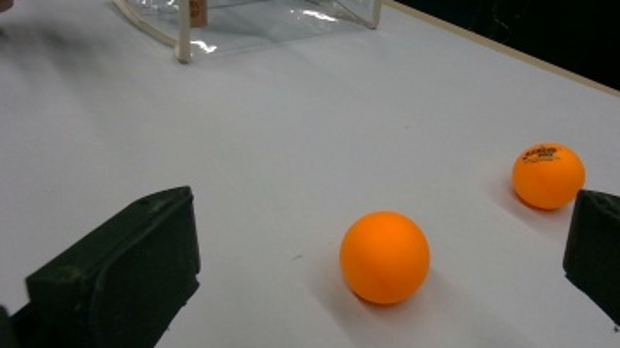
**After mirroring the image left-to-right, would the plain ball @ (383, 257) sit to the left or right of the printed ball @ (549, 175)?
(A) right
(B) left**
A

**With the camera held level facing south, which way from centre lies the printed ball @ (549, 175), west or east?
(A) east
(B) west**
B

